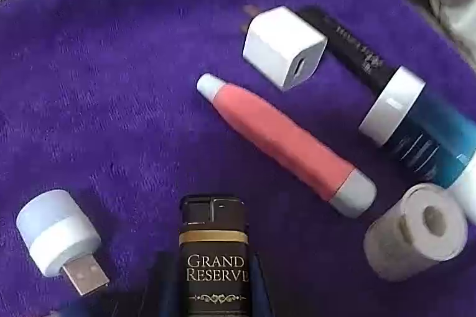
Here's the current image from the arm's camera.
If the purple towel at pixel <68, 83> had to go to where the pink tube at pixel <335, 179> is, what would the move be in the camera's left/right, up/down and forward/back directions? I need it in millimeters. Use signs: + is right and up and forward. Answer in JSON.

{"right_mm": 115, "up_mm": -44, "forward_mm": -23}

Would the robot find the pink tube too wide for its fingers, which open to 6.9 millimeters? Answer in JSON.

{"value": true}

